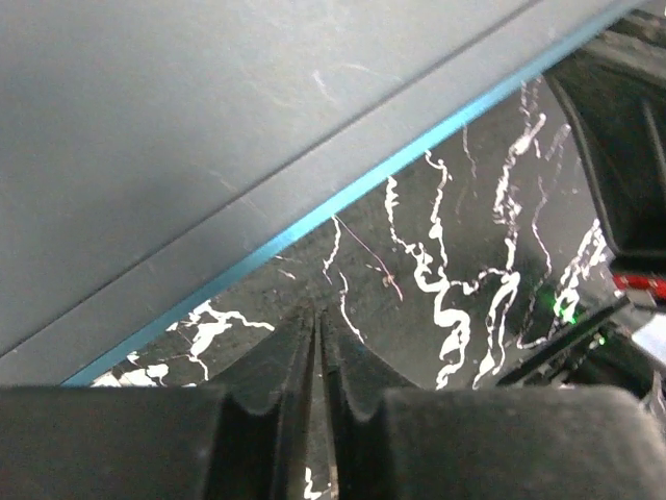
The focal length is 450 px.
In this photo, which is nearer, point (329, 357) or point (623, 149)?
point (329, 357)

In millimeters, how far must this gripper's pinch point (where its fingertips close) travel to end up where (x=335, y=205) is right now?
47

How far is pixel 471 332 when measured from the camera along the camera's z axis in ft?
0.945

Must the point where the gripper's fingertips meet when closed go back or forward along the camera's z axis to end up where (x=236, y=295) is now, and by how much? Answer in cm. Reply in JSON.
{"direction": "forward", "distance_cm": 2.5}

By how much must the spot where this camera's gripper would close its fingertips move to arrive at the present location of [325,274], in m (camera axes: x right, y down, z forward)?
(0.002, -0.009, 0.043)

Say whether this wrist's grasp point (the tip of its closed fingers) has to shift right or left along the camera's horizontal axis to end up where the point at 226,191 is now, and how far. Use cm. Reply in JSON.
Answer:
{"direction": "left", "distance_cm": 1.7}

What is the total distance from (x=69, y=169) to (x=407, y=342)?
0.685ft

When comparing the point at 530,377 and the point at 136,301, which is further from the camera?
the point at 530,377

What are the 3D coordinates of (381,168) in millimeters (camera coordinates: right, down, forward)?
(12, -21, 115)

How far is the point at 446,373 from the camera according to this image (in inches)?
11.84

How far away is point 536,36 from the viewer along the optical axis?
0.390 ft

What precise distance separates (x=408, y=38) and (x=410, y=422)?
0.300 ft

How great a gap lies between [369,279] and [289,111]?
0.125 metres

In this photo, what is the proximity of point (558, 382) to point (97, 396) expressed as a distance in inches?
16.77

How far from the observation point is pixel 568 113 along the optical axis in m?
0.153

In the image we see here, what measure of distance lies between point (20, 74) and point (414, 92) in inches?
3.13

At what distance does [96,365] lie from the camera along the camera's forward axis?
10.1 cm

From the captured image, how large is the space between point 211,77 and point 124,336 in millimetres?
61

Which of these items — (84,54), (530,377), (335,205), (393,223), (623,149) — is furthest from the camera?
(530,377)

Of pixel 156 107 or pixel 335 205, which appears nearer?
pixel 156 107

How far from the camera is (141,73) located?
0.076 metres

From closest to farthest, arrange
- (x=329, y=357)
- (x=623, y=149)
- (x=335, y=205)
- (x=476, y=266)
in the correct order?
(x=329, y=357) → (x=335, y=205) → (x=623, y=149) → (x=476, y=266)

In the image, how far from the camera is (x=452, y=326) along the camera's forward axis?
0.270 meters

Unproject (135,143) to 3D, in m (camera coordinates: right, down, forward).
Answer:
(-0.036, -0.019, 0.081)

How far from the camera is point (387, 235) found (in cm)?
19.8

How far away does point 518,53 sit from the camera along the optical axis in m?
0.119

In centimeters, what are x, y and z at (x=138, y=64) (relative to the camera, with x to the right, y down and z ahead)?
(-3.3, -3.1, 7.5)
